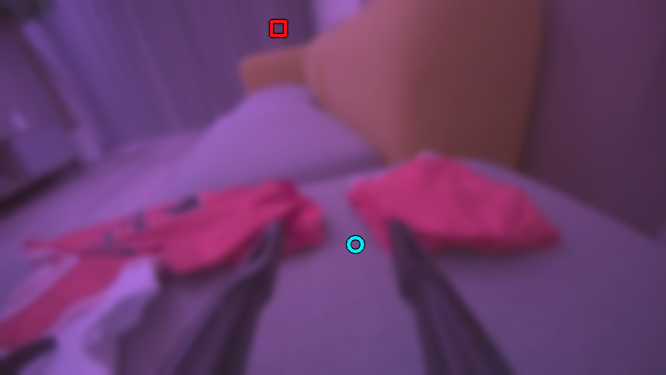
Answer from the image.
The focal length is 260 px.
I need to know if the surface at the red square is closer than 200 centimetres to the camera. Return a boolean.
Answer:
False
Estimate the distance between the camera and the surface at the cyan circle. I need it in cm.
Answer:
26.1
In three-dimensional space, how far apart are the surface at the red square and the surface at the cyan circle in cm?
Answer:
351.0
